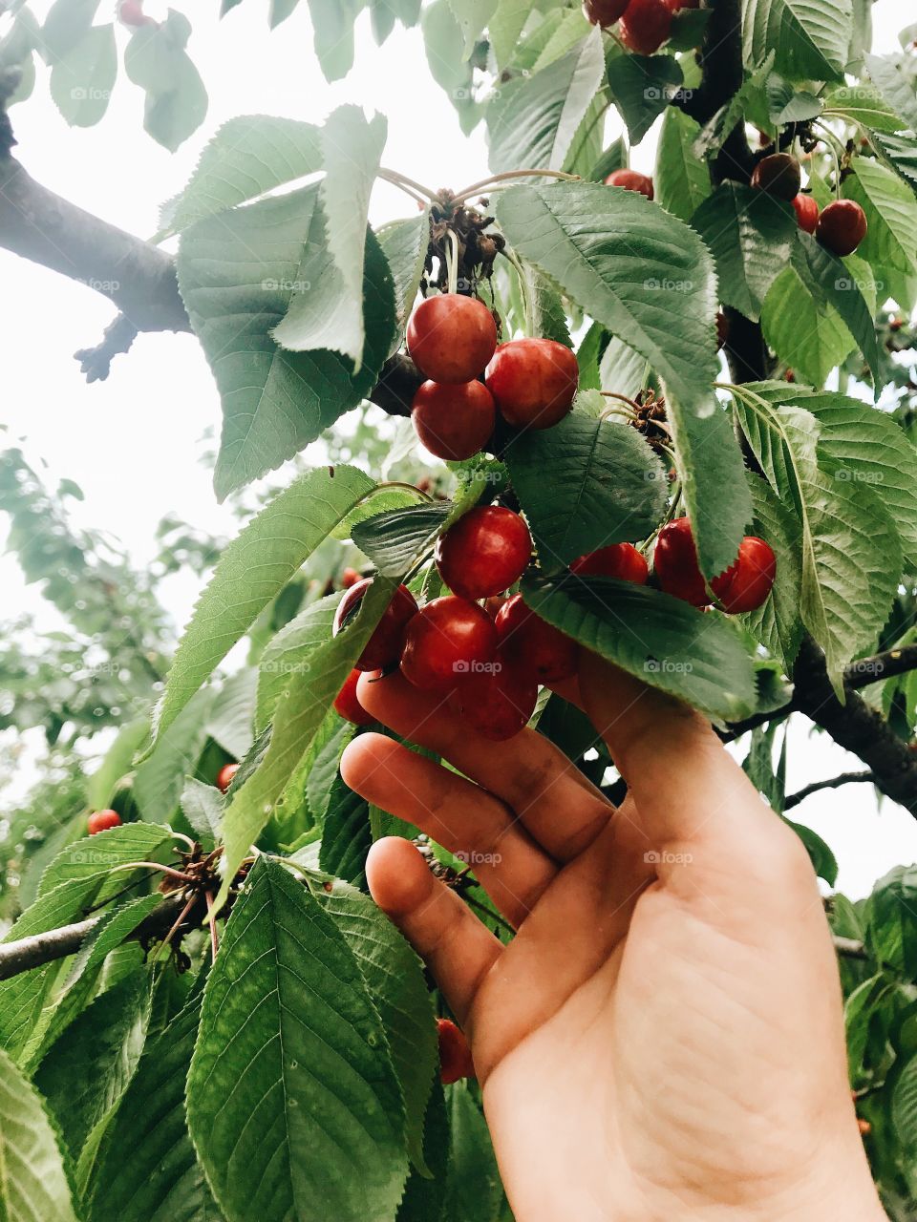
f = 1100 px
For the red cherry at column 483, row 551 and the cherry stem at column 509, row 178, whose distance to the camera is larger?
(A) the red cherry
(B) the cherry stem
(B)
Planning a pinch grasp: is the red cherry at column 483, row 551 narrower than the 0.009 m finger gap?
(A) Yes
(B) No
(B)
How long is the cluster of red cherries at column 510, row 629, as best you can tell?
(A) 0.17 m
(B) 0.11 m
(B)
Range to the green leaf at column 296, row 731?
(A) 0.22 m
(B) 0.42 m
(A)
Determine the distance from the cherry stem at column 509, row 178 to the green leaf at column 296, row 731.
(A) 0.31 m
(B) 0.15 m
(B)
